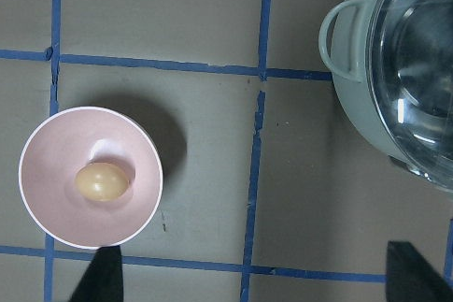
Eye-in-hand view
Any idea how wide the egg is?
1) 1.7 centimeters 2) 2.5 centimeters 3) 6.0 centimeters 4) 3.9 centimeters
3
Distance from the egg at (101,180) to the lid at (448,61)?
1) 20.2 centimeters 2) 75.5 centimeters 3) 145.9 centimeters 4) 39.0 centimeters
4
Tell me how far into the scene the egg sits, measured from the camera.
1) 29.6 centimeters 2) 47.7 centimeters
2
